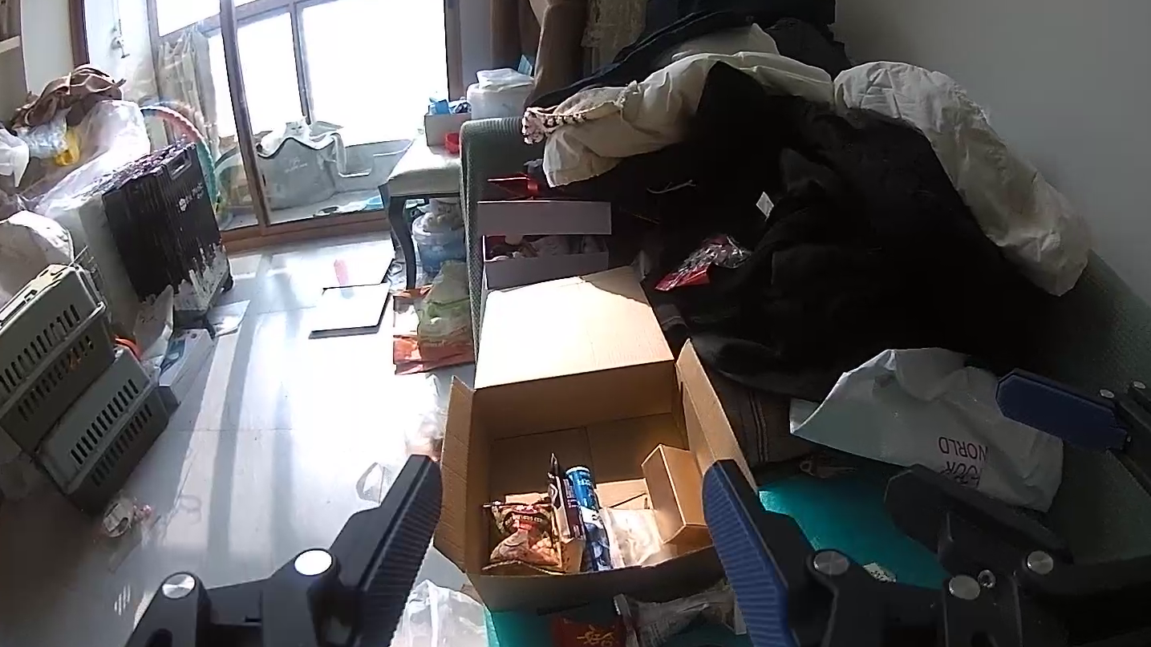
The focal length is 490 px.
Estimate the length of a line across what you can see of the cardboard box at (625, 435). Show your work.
Actual span ~ 26.8 cm
Opposite edges: (442, 450), (729, 427)
Span in pixels = sqrt((729 - 442)**2 + (450 - 427)**2) = 288 px
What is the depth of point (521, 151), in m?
1.085
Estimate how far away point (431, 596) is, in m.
0.622
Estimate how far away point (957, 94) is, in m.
0.412
